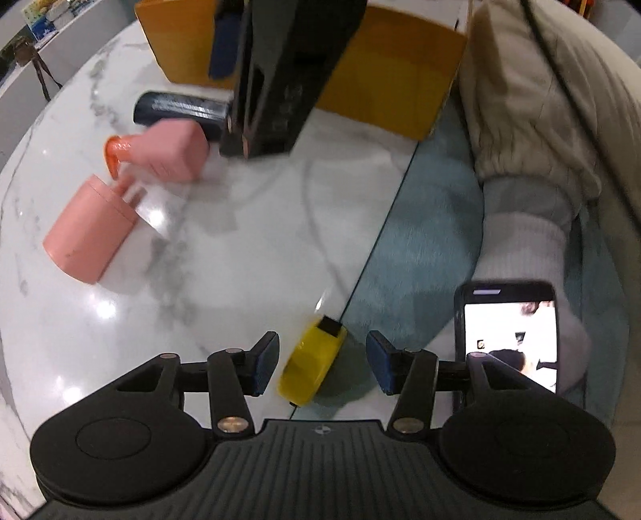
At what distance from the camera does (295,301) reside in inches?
7.68

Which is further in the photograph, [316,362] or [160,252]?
[160,252]

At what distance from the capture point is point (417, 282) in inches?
7.76

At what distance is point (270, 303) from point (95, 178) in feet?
0.535

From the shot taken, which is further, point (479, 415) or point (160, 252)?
point (160, 252)

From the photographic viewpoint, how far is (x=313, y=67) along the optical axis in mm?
73

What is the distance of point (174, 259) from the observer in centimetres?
20.4

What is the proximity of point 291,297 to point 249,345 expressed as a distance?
0.042m

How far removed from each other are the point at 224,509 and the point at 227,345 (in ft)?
0.520

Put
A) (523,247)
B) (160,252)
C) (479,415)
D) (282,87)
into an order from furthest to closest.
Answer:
1. (160,252)
2. (523,247)
3. (282,87)
4. (479,415)

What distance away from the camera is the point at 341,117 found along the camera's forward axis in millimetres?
239

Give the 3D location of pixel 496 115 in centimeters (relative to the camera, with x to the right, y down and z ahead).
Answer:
(14.7, -12.8, 19.6)

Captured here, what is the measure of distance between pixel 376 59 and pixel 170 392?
0.744 feet

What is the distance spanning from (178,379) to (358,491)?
0.211 ft

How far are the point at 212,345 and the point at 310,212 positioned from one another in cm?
11.5

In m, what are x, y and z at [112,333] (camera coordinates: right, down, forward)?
(-0.163, 0.052, 0.188)

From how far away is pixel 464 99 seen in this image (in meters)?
0.225

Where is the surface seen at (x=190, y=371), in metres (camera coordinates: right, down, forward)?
(-0.043, 0.034, 0.088)

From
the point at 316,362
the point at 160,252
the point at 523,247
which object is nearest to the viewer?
the point at 316,362

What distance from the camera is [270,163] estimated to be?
0.226m

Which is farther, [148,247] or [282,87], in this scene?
[148,247]

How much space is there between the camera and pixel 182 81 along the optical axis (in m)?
0.257

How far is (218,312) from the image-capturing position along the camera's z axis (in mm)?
193
